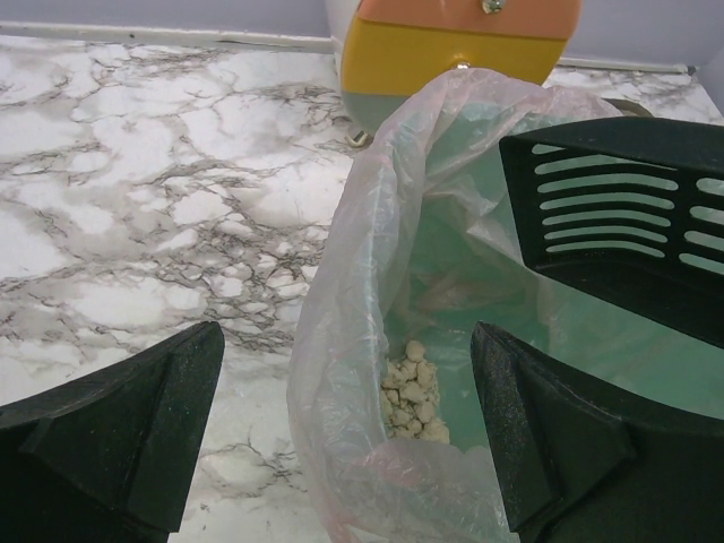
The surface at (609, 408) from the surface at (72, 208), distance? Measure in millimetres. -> 496 mm.
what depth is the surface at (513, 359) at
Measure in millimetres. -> 108 mm.
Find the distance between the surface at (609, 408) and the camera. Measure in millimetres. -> 76 mm.
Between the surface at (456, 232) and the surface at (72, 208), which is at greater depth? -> The surface at (72, 208).
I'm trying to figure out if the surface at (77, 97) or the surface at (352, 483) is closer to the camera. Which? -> The surface at (352, 483).
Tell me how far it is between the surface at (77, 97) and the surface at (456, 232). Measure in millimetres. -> 464 mm.
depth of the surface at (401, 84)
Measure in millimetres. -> 442 mm.
